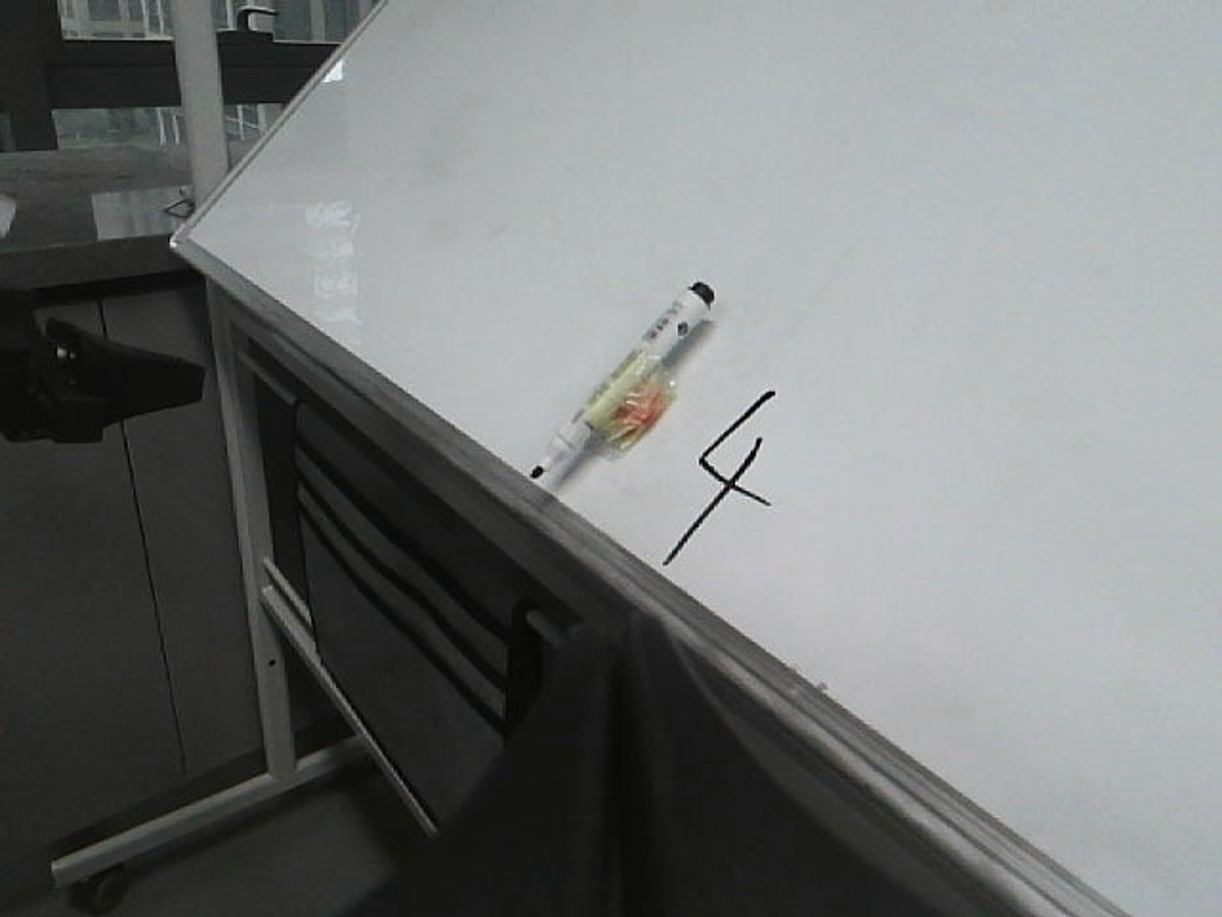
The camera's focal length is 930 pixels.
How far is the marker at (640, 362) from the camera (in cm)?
48.3
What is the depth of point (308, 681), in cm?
131.4
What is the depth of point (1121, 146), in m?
0.405
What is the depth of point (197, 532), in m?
1.119
